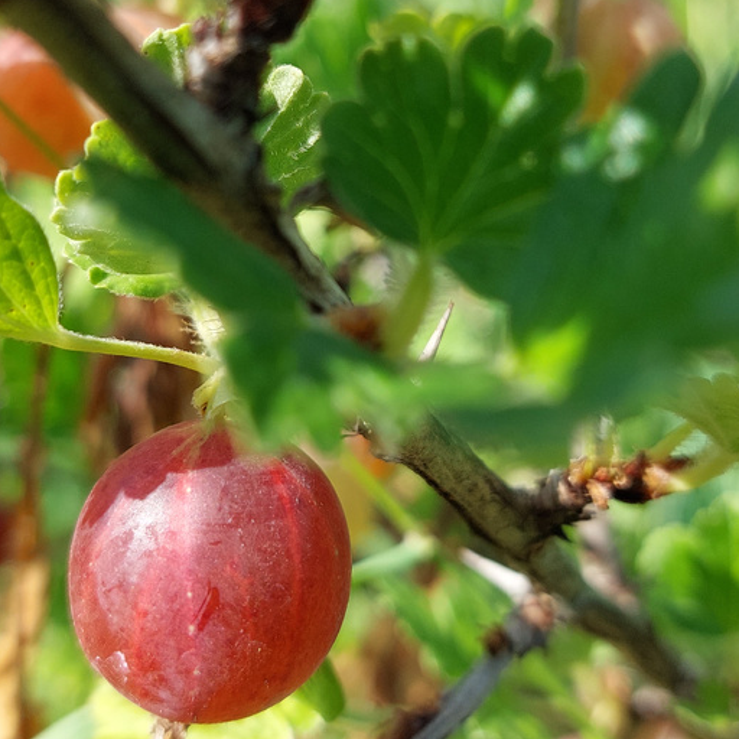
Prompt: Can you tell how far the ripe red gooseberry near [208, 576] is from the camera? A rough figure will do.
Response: 0.09 m

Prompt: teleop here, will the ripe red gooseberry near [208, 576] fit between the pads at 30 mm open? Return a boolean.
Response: true

